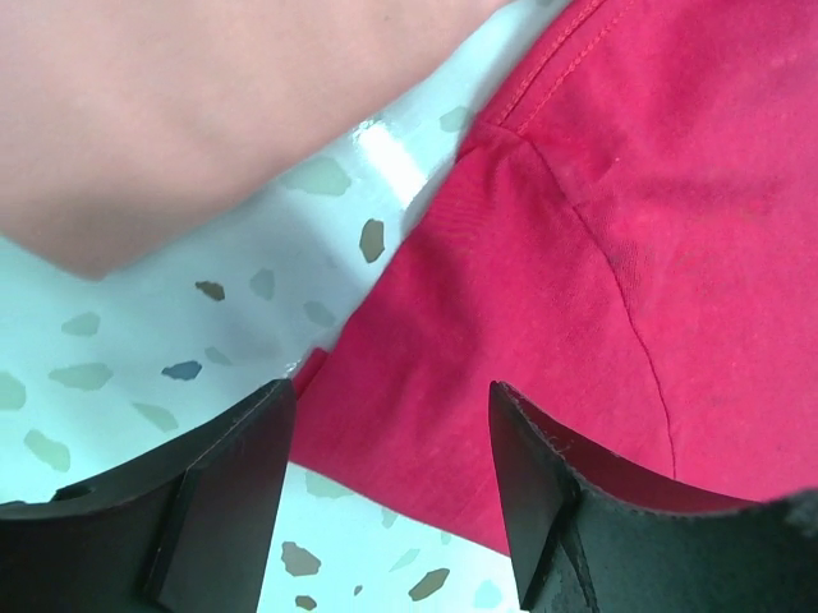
TCP to the red cloth seen at <611, 254> along tool axis: 5.9 centimetres
the red cloth seen at <611, 254> left/right of gripper: right
